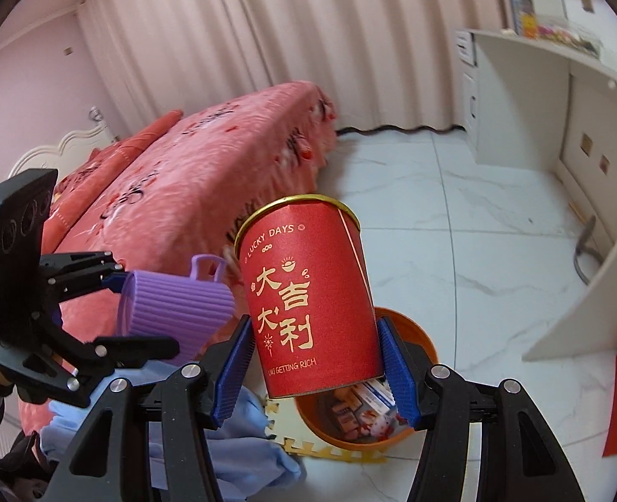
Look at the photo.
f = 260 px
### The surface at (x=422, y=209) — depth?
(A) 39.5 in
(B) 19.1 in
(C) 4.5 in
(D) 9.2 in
A

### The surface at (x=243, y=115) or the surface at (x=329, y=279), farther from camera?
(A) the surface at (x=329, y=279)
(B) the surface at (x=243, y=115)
B

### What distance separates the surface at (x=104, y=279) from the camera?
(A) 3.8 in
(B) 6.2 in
B

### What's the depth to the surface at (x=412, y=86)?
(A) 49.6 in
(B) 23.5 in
A

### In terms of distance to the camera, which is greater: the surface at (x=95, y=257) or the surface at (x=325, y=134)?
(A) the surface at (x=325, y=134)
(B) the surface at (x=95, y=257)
A

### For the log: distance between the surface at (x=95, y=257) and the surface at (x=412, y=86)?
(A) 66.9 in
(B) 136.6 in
A

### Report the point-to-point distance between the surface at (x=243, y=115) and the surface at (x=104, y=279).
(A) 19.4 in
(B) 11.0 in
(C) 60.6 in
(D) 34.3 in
D

